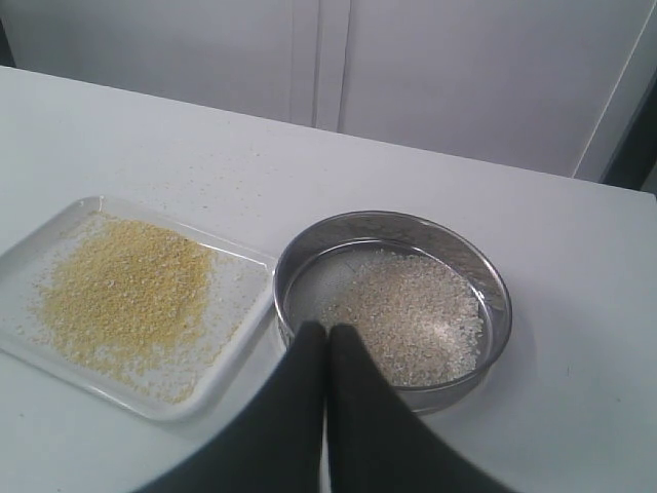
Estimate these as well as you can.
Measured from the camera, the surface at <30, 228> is 0.527 meters away.
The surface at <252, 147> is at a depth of 0.672 meters.
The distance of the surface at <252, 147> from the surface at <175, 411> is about 0.376 meters.
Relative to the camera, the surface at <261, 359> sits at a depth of 0.429 meters.
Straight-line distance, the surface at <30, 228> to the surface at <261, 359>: 0.291 meters.
